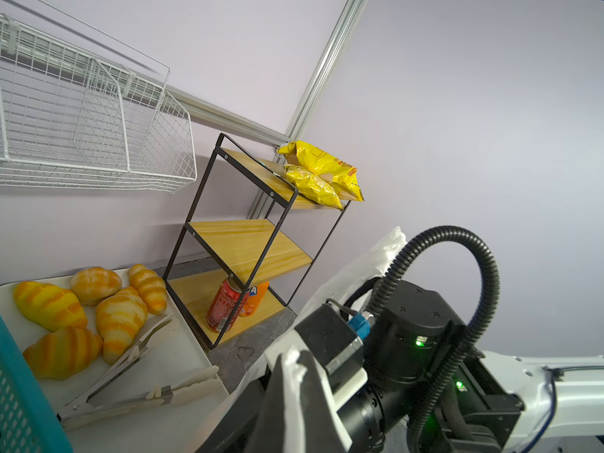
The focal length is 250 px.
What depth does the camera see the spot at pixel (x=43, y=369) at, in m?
0.339 metres
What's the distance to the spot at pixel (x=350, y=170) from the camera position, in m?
0.548 metres
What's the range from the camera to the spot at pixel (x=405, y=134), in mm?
696 millimetres
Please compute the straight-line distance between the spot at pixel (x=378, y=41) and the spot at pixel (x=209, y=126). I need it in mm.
517 millimetres
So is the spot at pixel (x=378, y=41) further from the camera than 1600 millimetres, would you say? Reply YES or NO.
NO
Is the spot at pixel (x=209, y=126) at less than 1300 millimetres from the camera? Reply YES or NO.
YES
